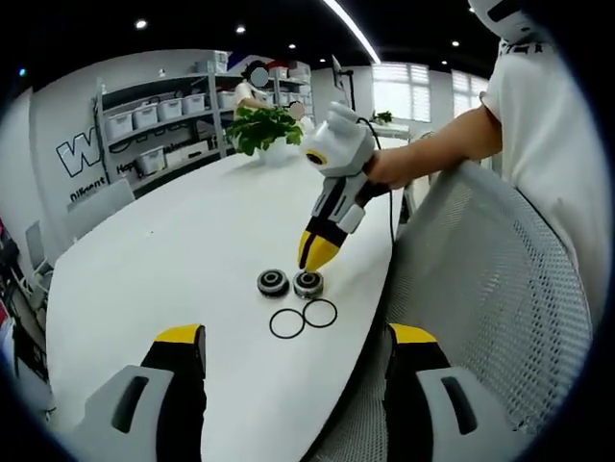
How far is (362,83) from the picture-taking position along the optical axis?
4.371 metres

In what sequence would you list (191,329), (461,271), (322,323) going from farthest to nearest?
(322,323) → (461,271) → (191,329)

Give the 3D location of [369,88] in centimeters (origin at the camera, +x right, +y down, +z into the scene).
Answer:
(186.4, -411.4, 437.9)

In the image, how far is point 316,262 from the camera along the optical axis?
0.238 m

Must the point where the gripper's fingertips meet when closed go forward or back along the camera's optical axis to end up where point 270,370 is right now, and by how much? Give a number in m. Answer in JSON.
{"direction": "forward", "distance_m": 0.068}

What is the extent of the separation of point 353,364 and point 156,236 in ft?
1.806

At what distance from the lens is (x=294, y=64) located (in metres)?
3.421

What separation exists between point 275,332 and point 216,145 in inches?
119.00

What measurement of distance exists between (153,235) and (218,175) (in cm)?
51.7

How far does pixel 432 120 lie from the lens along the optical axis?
4065 millimetres

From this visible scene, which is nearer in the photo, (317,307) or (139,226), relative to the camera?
(317,307)

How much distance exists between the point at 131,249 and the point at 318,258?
1.697ft

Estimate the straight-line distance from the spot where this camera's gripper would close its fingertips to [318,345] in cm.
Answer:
11.5

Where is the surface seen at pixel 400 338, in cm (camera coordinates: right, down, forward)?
(5.2, 5.5, 8.9)

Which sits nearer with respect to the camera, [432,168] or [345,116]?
[345,116]

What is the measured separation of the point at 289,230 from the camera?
416 millimetres

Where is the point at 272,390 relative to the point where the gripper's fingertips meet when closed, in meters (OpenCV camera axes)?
(-0.035, 0.102, 0.048)

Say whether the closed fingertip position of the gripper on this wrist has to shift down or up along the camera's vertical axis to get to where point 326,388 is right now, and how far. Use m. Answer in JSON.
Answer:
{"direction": "down", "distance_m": 0.097}

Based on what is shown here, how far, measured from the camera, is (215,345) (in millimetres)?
209

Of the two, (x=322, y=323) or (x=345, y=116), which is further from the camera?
(x=322, y=323)

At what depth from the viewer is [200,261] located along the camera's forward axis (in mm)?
352

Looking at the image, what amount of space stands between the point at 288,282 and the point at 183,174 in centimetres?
280.7

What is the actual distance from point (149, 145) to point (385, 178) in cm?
287.5

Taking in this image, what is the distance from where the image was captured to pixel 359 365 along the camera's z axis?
0.191m

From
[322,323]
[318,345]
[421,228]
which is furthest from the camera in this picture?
[421,228]

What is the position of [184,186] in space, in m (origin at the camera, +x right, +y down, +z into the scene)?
(-0.563, -0.233, 0.834)

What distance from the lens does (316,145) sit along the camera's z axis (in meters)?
0.210
